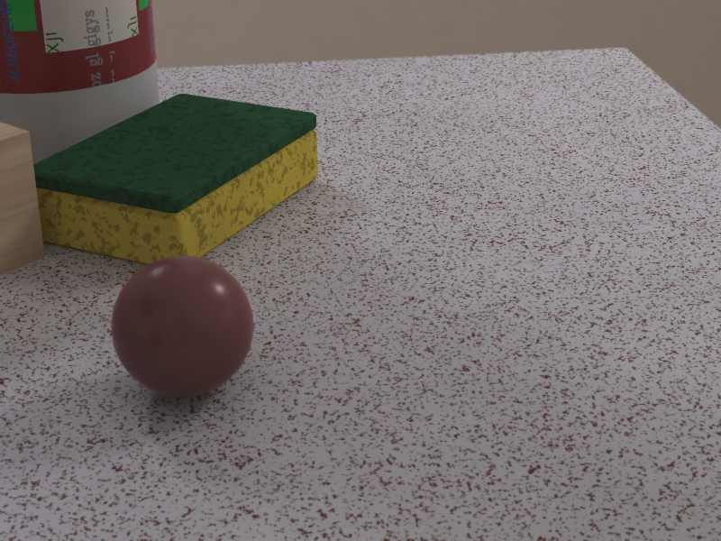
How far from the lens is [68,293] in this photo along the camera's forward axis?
43.2 cm

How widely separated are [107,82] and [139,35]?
24mm

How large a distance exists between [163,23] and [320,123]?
2.29m

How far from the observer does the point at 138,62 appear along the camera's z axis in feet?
1.71

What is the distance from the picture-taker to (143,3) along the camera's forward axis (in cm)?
52.0

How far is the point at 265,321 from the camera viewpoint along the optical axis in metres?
0.41

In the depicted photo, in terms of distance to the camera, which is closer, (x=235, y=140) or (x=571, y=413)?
(x=571, y=413)

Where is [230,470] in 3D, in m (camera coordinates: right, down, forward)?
(-0.034, 0.052, 0.336)

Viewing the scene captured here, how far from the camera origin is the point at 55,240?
46.4cm

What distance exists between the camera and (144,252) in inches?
17.58

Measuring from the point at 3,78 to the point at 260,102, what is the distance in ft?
0.49

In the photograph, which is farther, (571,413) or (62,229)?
(62,229)

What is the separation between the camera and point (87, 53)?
501 mm

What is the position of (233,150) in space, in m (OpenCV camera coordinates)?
(-0.046, -0.044, 0.475)

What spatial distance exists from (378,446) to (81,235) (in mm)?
163

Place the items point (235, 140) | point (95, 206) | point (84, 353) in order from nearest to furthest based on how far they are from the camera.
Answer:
point (84, 353) → point (95, 206) → point (235, 140)

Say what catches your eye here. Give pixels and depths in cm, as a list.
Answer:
- ball (182, 325): 34.6 cm

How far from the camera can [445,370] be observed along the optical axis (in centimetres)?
38.2
